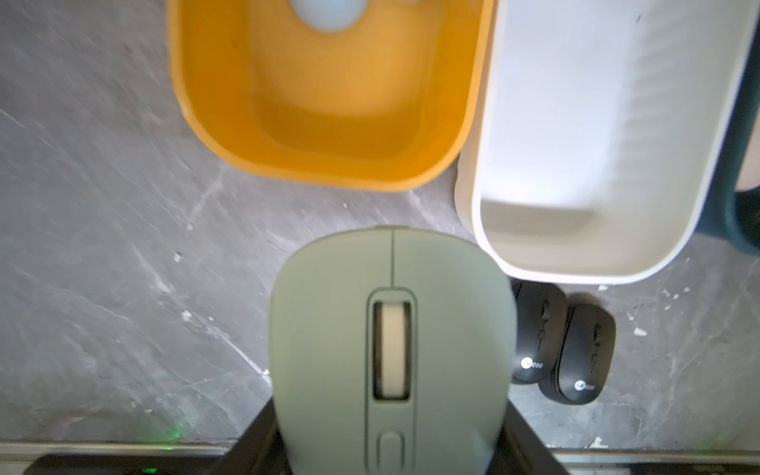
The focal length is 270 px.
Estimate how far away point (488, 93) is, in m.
0.15
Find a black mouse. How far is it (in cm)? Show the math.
Pixel: (574, 383)
Edge pixels: (563, 403), (602, 309)
Apparent size = √((602 − 563)² + (403 − 309)²) = 102 px
True size ≈ 9.0 cm
Depth = focal length × true size ÷ apparent size = 270 × 9.0 ÷ 102 = 23.8 cm
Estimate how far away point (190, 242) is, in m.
0.21
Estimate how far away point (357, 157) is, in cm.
21.2
